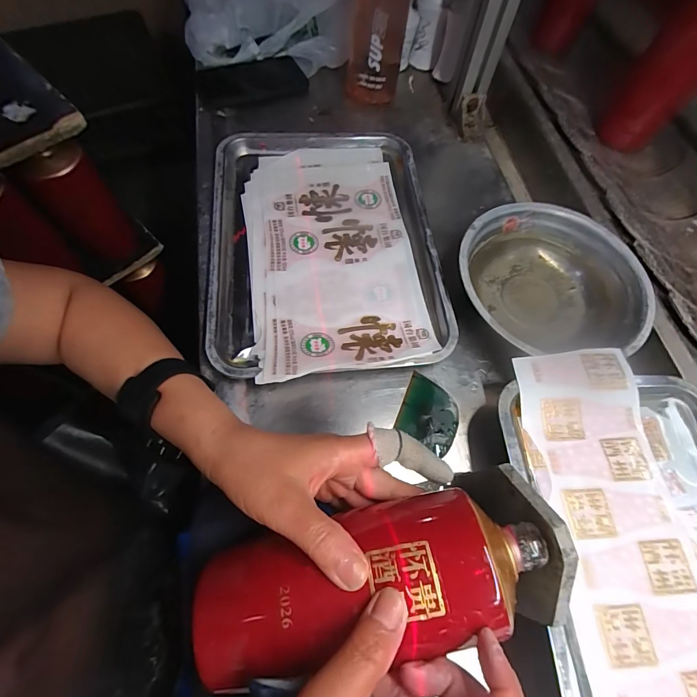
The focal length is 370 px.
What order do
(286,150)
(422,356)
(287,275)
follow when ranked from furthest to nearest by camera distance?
(286,150), (287,275), (422,356)

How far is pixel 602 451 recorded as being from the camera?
12.81 inches

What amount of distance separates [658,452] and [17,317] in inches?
21.28

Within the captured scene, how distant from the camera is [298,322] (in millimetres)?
393

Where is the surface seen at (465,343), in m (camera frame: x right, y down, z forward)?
(0.130, -0.006, 0.410)

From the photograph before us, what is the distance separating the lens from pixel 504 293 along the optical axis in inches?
17.22

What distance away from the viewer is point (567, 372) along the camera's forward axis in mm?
344

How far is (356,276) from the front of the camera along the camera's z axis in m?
0.421

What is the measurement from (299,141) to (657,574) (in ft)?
1.907

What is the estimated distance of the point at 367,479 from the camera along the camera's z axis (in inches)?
10.04

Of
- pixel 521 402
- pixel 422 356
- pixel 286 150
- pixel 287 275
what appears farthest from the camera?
pixel 286 150

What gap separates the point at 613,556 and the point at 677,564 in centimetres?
5.1

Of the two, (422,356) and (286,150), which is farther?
(286,150)

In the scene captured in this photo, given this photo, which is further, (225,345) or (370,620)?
(225,345)

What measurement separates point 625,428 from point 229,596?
347 millimetres

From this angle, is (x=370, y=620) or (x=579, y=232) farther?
(x=579, y=232)

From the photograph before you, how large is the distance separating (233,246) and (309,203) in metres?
0.110

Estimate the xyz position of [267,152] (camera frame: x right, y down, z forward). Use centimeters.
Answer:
(-10.9, -26.4, 49.2)

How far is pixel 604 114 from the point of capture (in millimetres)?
540

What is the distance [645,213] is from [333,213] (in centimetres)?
40.8

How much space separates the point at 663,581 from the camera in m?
0.283

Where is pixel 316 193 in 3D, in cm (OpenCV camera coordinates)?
(-4.2, -19.9, 46.9)

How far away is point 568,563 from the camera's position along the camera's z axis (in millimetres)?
214
